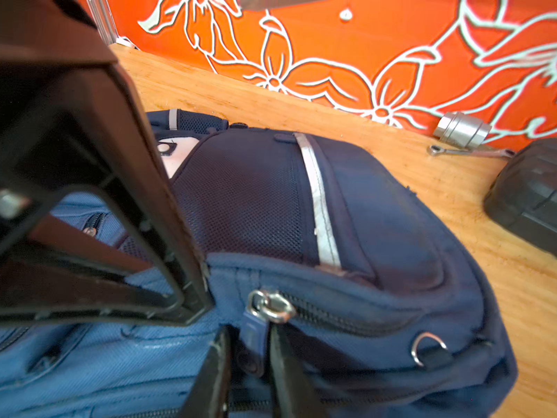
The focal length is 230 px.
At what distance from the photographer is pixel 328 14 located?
0.409 m

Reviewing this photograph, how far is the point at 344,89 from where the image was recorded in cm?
47.8

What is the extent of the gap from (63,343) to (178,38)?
656mm

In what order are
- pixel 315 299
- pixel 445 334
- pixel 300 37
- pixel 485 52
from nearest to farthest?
pixel 315 299, pixel 445 334, pixel 485 52, pixel 300 37

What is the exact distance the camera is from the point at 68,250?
67mm

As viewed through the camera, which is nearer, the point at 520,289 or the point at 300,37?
the point at 520,289

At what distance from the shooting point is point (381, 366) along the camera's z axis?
0.333 ft

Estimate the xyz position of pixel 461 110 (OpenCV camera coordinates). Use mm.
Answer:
(306, -158, 433)

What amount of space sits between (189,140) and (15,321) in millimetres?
176

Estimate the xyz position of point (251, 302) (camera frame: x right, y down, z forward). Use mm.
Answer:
(-10, 31, 83)

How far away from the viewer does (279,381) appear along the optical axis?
0.069 meters

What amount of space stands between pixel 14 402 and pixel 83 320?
69mm

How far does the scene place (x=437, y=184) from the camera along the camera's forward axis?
1.220 ft

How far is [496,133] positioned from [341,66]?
0.919ft

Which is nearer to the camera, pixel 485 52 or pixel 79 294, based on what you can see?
pixel 79 294

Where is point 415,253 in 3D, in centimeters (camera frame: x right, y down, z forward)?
(6.7, 2.0, 12.7)

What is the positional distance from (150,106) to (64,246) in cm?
44.7

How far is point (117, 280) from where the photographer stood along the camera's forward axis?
74 millimetres

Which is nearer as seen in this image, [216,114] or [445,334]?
[445,334]

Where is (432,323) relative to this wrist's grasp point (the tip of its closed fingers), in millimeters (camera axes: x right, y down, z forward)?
(75, -3, 11)

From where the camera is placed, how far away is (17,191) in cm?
3.6

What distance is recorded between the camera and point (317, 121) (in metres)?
0.443

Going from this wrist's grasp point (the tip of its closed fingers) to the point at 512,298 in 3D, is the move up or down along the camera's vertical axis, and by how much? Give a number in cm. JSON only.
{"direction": "down", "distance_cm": 3.9}

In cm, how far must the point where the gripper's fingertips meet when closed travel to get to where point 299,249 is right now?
4.2

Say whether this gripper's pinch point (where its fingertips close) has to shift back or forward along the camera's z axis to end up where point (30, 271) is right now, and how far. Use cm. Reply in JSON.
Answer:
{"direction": "back", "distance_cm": 3.7}

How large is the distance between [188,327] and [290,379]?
4.6 centimetres

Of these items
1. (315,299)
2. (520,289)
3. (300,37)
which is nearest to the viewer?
(315,299)
